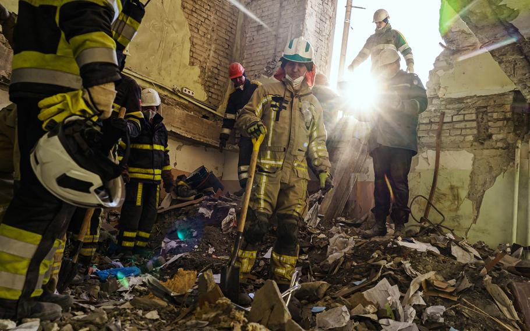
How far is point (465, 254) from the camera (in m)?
3.637
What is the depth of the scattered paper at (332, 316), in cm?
237.3
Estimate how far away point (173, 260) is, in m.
3.842
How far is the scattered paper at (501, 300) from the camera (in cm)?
283.6
